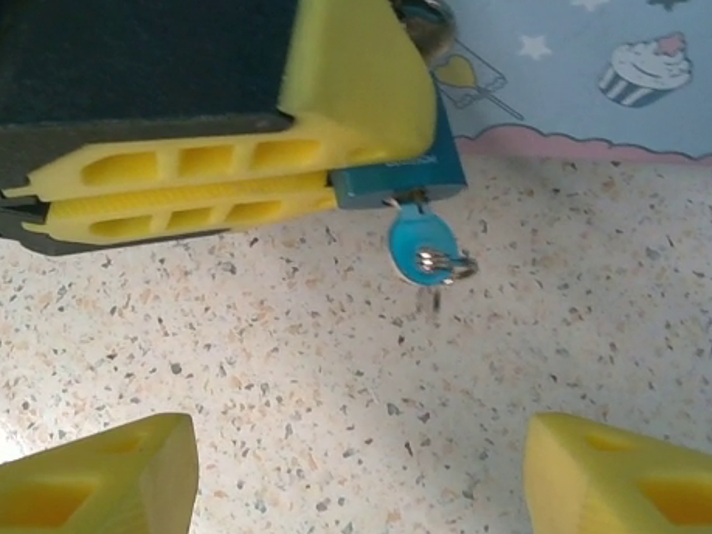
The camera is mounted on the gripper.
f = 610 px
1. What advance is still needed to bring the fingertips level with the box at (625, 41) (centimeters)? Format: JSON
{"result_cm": 5.4}
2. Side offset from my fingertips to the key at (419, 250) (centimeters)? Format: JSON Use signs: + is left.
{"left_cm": -1.1}
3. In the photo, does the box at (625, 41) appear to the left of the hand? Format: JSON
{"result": false}
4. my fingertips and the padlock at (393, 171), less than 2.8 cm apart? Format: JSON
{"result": false}
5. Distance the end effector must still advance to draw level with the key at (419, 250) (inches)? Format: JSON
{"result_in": 1.0}
